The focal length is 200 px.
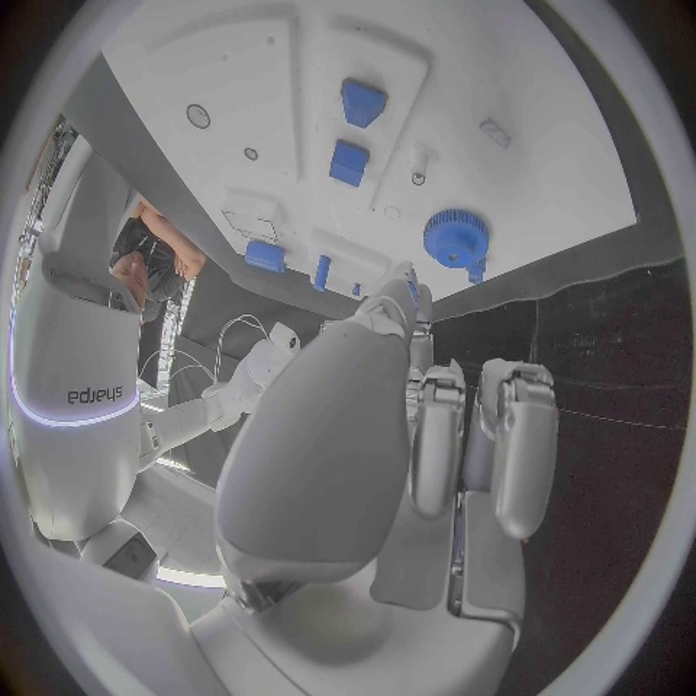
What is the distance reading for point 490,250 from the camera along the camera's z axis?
0.157 meters

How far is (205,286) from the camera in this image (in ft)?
4.001

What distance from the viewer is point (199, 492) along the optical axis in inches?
66.56

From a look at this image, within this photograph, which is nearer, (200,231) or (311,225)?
(311,225)

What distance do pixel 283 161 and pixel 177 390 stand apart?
1656mm

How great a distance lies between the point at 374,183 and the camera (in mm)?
132

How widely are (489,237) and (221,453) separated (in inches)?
66.98

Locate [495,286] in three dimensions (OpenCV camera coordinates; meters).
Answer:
(0.189, -0.066, 0.210)

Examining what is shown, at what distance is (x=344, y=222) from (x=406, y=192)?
0.270 ft

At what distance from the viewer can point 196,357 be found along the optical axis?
121.2cm

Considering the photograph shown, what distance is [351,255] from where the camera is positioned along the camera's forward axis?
9.28 inches

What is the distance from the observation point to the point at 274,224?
20.1 centimetres

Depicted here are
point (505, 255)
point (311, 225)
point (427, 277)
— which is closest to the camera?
point (505, 255)

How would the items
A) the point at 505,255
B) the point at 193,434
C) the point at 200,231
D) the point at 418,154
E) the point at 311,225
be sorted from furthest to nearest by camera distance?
the point at 193,434 → the point at 200,231 → the point at 311,225 → the point at 505,255 → the point at 418,154

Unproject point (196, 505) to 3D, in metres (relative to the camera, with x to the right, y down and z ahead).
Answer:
(-1.869, 1.518, 1.648)

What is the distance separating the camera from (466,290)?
0.250 metres

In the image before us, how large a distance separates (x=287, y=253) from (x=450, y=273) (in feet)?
0.841

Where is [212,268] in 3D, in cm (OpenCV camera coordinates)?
(-99.4, -46.2, 116.3)

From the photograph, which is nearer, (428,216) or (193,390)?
(428,216)

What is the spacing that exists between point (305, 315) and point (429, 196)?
47.09 inches

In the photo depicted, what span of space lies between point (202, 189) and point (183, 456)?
1685 mm

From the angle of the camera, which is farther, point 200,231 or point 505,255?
point 200,231

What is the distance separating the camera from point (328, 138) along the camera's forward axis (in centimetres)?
10.2
